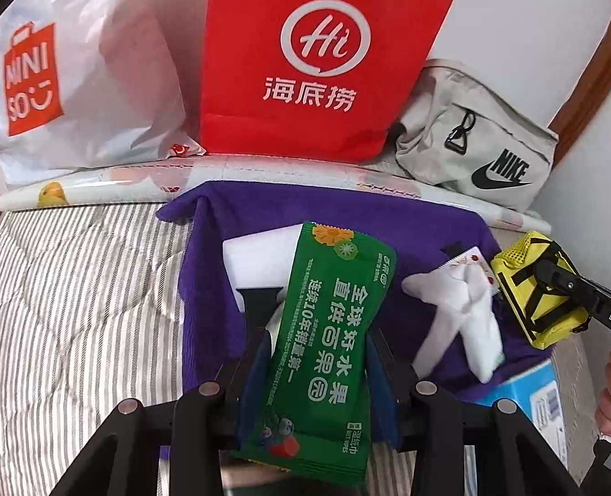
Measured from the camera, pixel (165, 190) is 9.0 in away.
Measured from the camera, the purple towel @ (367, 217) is 10.9 in away.
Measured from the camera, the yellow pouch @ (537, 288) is 7.4 in away.
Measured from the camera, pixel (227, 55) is 8.4 in away.
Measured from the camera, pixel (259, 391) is 3.5 in away.
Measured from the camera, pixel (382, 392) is 3.2 in away.
